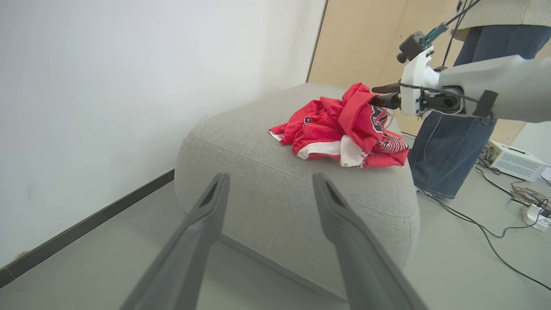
is the spot at x=186, y=230 more distant from the lens than the spot at x=235, y=227 Nope.
For this image, determine the depth of the spot at x=336, y=176. Roughly 40 centimeters.
whats closer to the camera the spot at x=318, y=105 or the spot at x=277, y=201 The spot at x=277, y=201.
Is distance camera to the spot at x=280, y=252 smaller than 70 centimeters? Yep.
From the spot at x=499, y=175, how far is the spot at x=235, y=227? Roughly 197 centimeters.
How far would I have to move to get from the spot at x=318, y=105 to the spot at x=336, y=176 in a straight line? Roughly 17 centimeters.
